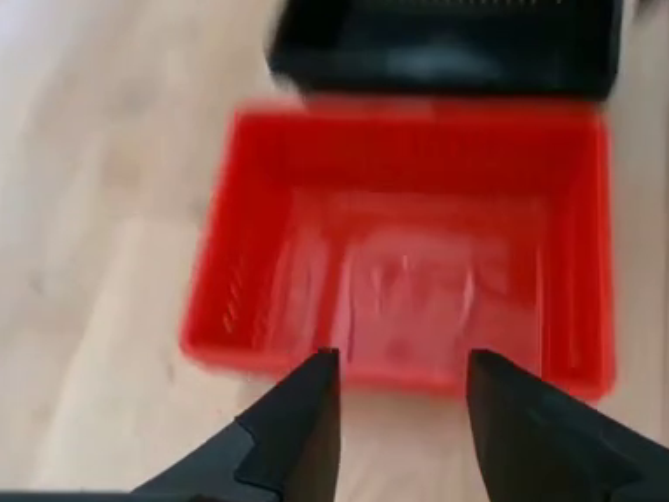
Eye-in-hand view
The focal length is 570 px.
**Tell me how wide the red basket at [406, 242] is.**
The red basket at [406, 242]: about 15.3 cm.

**Find which of the black basket at [479, 28] and the red basket at [406, 242] lies farther from the camera.**
That's the black basket.

